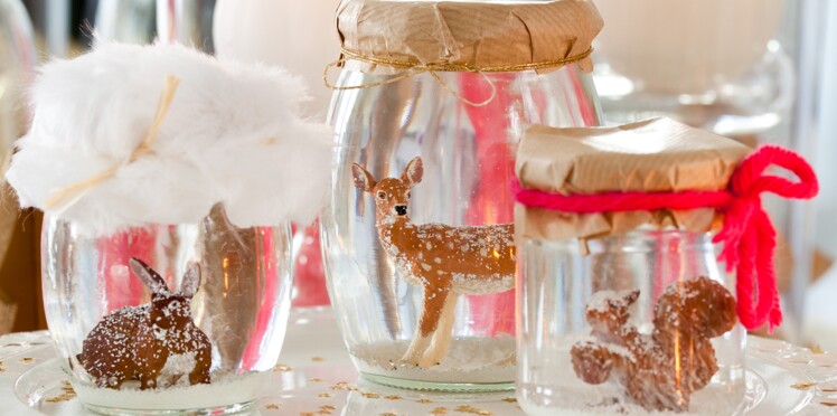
How far does the white fur lid cover at pixel (x=189, y=149) extend at its longest? Tell me briefly.
Answer:
Roughly 9.6 cm at its longest.
What's the biggest dimension of the brown paper jar cover at pixel (x=622, y=172)? Tell me briefly.
Answer:
6.9 cm or so.
